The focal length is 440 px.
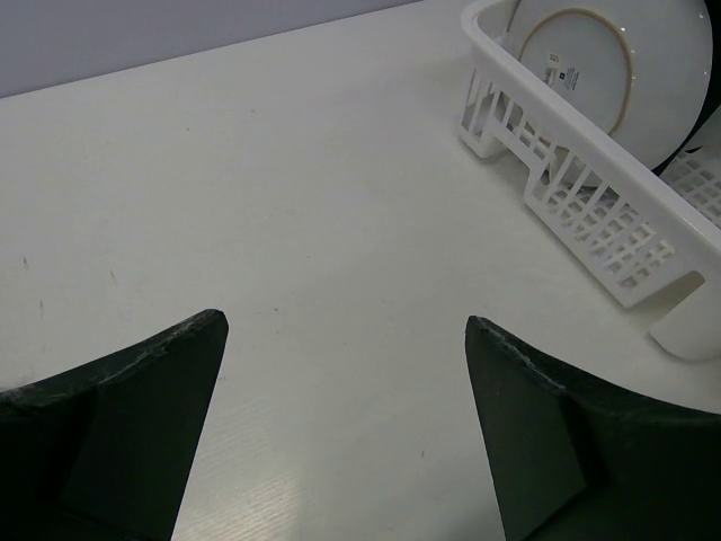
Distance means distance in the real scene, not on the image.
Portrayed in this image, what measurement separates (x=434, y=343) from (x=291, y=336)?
128 mm

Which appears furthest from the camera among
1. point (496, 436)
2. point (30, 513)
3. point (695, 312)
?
point (695, 312)

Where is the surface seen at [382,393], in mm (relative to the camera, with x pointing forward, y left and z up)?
(372, -18, -100)

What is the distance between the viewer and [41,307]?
39.4 cm

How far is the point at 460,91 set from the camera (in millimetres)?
587

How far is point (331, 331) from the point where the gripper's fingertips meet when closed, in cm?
25.2

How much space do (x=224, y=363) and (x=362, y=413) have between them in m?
0.124

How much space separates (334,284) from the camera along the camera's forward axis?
424 mm

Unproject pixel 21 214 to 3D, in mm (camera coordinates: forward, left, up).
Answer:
(445, 344, 61)

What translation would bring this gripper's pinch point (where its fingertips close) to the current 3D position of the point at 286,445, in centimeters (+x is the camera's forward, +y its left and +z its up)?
(19.7, 5.2, -11.8)

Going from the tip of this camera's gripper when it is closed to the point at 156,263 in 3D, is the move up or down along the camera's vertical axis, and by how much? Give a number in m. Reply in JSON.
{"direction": "up", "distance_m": 0.028}

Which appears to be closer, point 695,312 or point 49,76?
point 695,312

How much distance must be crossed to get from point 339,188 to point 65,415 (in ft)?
1.420

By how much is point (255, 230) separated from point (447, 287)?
0.202 meters

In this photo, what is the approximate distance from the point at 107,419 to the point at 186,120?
521mm

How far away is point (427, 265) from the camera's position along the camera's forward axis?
1.448 feet

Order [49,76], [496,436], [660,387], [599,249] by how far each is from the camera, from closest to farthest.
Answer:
[496,436] < [660,387] < [599,249] < [49,76]

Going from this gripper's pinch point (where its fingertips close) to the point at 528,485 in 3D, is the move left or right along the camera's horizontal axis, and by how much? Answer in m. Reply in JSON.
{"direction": "right", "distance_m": 0.042}

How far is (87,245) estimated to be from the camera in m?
0.431

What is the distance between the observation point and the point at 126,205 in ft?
1.504

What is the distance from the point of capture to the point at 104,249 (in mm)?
429

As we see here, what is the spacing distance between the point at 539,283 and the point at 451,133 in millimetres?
220

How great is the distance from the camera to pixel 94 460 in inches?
3.11

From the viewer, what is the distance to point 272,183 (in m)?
0.485

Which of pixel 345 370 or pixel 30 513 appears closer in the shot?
pixel 30 513

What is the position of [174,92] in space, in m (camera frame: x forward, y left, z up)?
(0.553, 0.235, 0.229)

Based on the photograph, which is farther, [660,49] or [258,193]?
[258,193]
